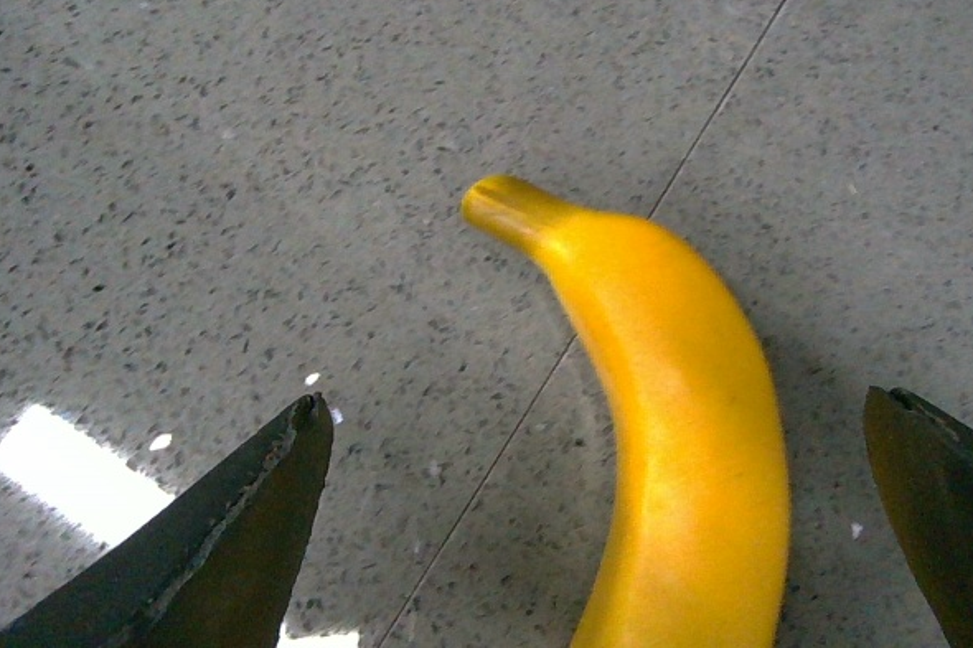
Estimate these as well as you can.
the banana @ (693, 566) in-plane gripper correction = right: 2.5 centimetres, down: 4.6 centimetres
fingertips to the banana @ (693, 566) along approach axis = 0.5 centimetres
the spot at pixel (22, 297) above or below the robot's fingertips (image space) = above
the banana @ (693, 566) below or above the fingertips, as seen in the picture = below
